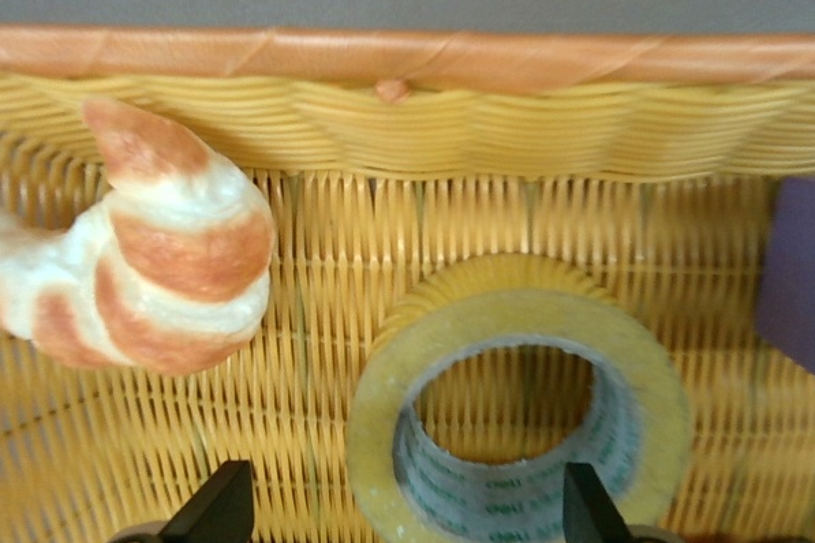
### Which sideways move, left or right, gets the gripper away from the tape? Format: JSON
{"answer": "left"}

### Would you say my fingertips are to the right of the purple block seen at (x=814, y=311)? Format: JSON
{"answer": false}

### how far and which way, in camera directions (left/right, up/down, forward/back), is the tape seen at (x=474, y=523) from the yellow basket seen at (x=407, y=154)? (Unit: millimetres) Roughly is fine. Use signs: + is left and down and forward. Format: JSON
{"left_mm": -24, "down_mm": 132, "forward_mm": 17}

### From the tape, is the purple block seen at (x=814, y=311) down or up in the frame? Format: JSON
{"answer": "up"}

